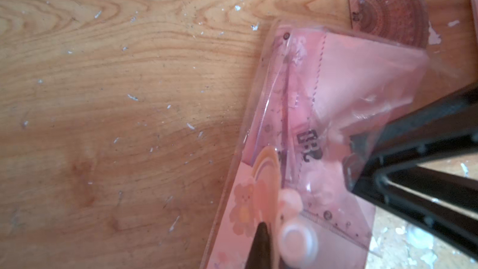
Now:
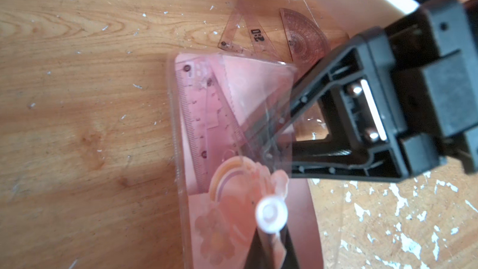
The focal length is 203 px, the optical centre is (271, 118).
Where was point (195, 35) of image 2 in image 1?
[209, 15]
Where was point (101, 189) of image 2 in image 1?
[92, 230]
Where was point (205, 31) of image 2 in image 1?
[224, 7]
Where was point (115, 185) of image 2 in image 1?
[105, 227]
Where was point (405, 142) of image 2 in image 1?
moved
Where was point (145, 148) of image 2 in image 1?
[139, 183]
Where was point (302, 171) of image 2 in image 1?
moved
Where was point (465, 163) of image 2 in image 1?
moved
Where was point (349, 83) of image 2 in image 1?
moved
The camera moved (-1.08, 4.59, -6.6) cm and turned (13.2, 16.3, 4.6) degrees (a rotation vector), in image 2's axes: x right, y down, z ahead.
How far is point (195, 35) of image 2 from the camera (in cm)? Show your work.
Match in image 1: (209, 15)
Lens distortion: small, but non-square pixels can throw off triangulation
Depth by eye ≈ 19.7 cm
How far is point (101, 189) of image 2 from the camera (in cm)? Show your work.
Match in image 1: (92, 230)
Lens distortion: small, but non-square pixels can throw off triangulation
Depth by eye ≈ 13.0 cm
